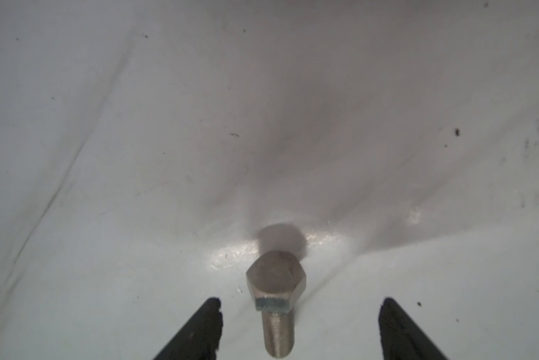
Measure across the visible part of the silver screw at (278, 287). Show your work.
Actual size ~ 4.6 cm
Opposite edges: (269, 252), (294, 342)
Apparent size = sqrt((294 - 269)**2 + (342 - 252)**2) = 93 px
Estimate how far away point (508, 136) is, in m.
0.096
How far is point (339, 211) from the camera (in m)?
0.109
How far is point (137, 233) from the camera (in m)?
0.117
